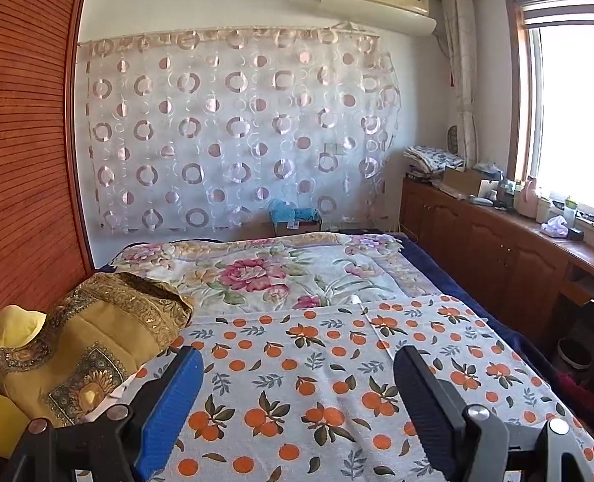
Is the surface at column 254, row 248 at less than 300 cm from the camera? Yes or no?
yes
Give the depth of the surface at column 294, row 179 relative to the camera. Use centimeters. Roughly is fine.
About 217 cm.
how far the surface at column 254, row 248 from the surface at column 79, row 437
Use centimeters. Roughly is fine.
Close to 138 cm.
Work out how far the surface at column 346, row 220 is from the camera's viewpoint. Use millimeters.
Somewhere near 2327 mm.
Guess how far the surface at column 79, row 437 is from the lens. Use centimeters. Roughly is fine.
That's 6 cm.
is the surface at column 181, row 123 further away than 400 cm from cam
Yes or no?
no
